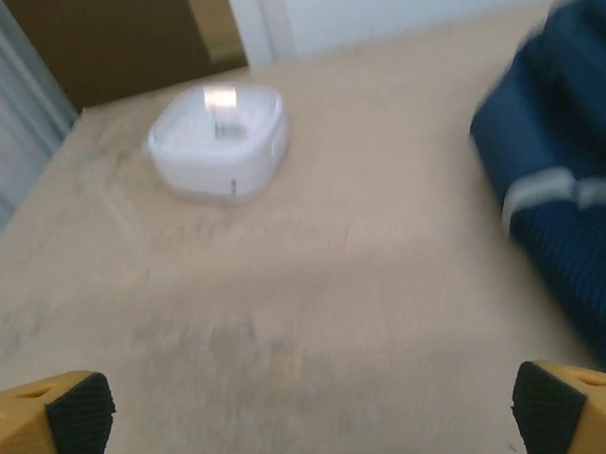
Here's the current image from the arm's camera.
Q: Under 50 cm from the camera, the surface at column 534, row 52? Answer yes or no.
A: Yes.
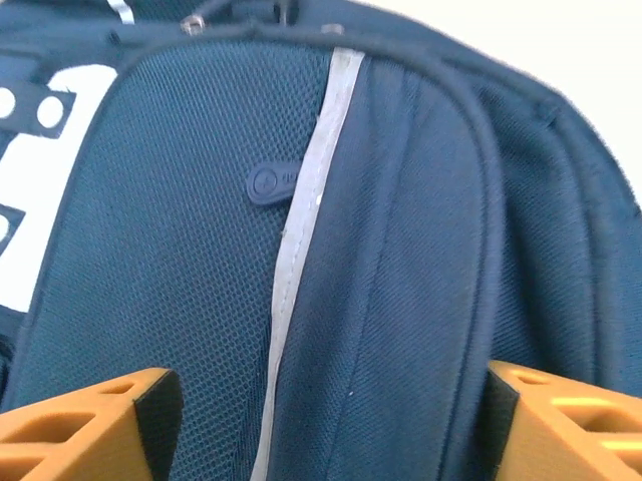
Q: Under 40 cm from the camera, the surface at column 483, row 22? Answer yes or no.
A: Yes.
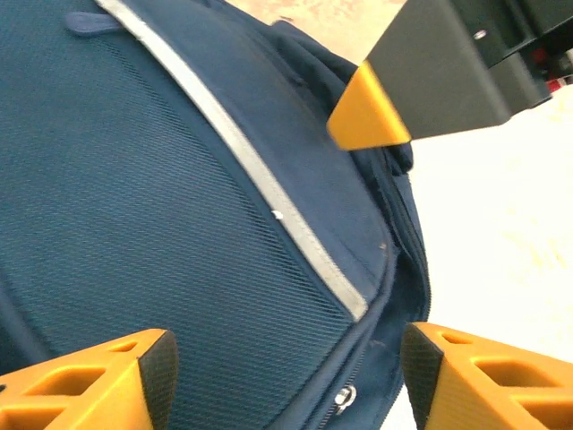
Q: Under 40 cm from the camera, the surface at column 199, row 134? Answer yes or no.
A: Yes.
